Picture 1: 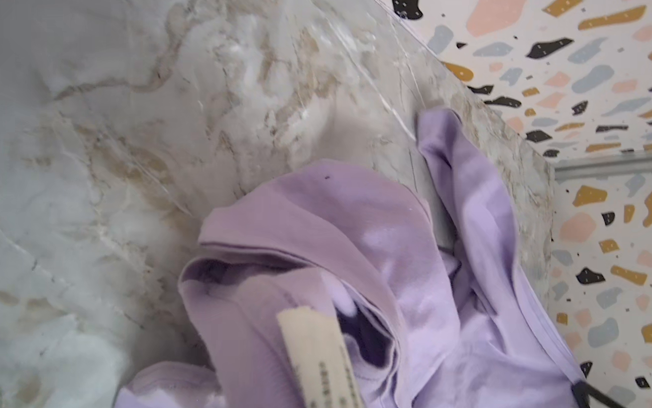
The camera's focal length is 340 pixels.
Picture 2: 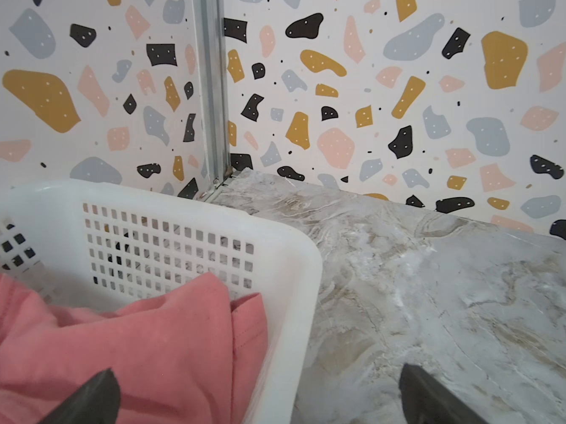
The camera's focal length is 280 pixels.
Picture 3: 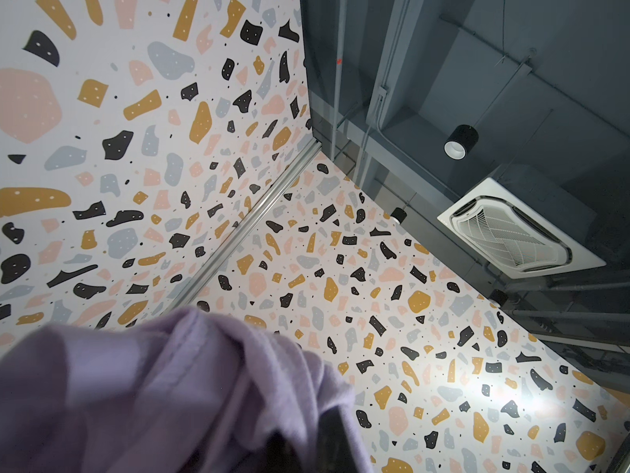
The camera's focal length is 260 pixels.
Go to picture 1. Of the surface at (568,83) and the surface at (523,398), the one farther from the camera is the surface at (568,83).
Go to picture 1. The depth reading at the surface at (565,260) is 70cm.
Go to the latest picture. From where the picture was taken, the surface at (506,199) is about 181cm away.
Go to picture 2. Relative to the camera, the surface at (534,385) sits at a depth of 23cm.
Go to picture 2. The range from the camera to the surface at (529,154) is 39cm.
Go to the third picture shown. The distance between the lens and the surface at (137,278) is 52cm.
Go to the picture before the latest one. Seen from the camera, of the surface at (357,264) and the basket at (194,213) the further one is the surface at (357,264).
